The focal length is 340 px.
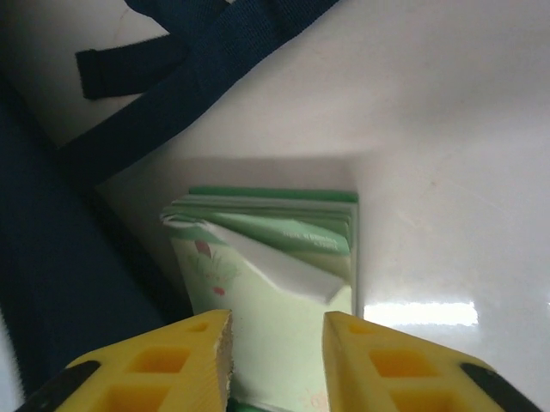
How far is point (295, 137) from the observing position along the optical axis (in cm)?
15.5

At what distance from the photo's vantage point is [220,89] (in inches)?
6.22

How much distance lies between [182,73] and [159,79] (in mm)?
19

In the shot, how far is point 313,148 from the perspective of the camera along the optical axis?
0.153m

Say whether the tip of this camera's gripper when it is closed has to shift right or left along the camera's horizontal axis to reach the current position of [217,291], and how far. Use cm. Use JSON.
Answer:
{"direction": "left", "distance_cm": 3.0}

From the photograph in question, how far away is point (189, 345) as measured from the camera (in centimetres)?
7.0

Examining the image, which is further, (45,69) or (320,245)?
(45,69)

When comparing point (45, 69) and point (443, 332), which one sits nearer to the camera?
point (443, 332)

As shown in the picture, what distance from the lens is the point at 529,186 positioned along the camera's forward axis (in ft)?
0.406

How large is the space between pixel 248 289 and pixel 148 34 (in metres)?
0.140

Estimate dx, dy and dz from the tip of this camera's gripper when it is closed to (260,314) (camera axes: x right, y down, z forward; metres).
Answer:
(-0.008, 0.023, 0.081)

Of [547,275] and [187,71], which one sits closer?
[547,275]

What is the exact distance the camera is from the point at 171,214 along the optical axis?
16.8 cm

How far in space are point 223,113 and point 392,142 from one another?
81 mm

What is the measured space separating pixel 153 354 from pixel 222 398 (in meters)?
0.025

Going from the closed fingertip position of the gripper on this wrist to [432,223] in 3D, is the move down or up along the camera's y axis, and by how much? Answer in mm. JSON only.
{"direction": "up", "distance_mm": 26}

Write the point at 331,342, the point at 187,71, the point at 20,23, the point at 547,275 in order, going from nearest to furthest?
1. the point at 331,342
2. the point at 547,275
3. the point at 187,71
4. the point at 20,23

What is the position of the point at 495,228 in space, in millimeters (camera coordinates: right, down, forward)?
(88, 10, 132)

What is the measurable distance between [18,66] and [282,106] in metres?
0.183

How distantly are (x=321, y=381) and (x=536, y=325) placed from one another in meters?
0.104

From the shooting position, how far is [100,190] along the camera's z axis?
0.216 m

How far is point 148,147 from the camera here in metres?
0.181

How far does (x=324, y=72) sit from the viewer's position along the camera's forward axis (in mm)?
141

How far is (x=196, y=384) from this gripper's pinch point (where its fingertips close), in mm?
37

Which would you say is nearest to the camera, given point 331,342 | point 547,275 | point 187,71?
point 331,342

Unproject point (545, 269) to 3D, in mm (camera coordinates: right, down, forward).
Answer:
(106, 25, 129)

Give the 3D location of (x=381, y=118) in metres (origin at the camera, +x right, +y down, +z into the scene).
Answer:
(0.045, -0.036, 0.138)
